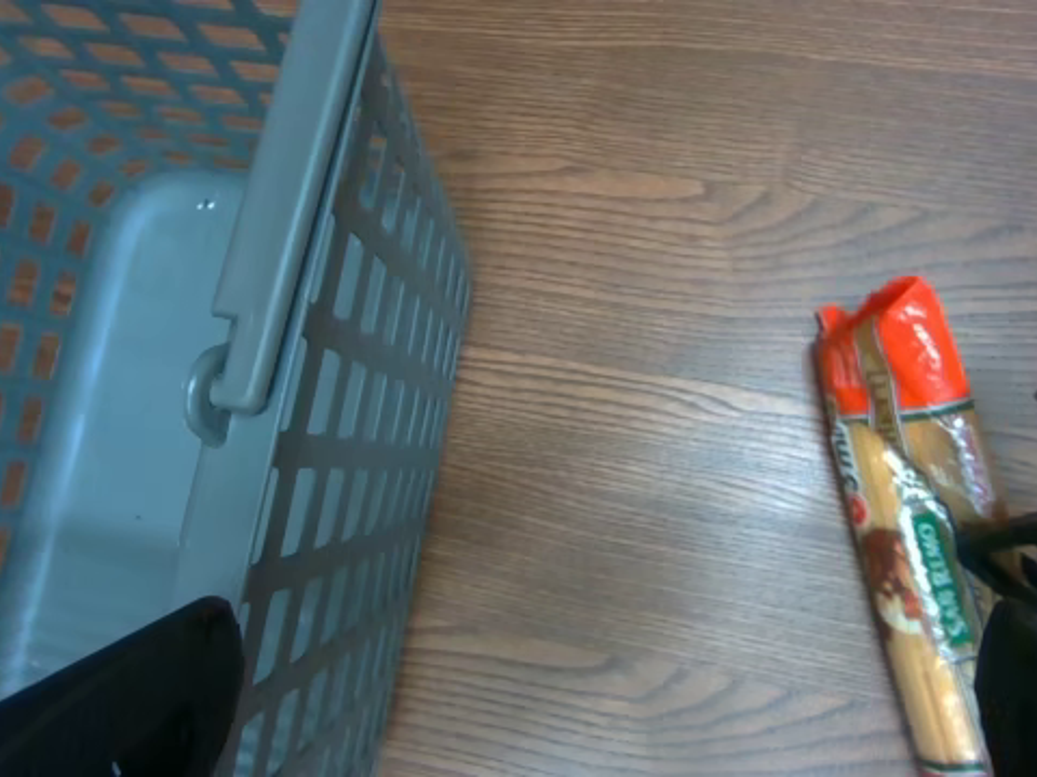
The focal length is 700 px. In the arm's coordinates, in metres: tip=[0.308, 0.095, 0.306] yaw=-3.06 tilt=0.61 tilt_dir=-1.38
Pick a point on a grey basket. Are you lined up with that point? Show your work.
Grey basket: pixel (189, 279)
Going straight down, the gripper lands at: (635, 531)
Gap right in the picture ≈ -0.283 m
Gap up in the picture ≈ 0.154 m
Picture right, in the arm's axes = (cos(yaw), sin(yaw)) = (cos(-3.06), sin(-3.06)) = (-0.997, -0.082)
Picture up, in the arm's axes = (-sin(yaw), cos(yaw)) = (0.082, -0.997)
Move = gap right × picture right + gap up × picture up = -0.283 × (-0.997, -0.082) + 0.154 × (0.082, -0.997) = (0.295, -0.130) m
Goal = tip + move = (0.308, 0.095) + (0.295, -0.130) = (0.603, -0.035) m
Length of the move = √(0.295² + (-0.130)²) = 0.322 m
Lined up (within 0.02 m)? 0.322 ≥ 0.02, so no
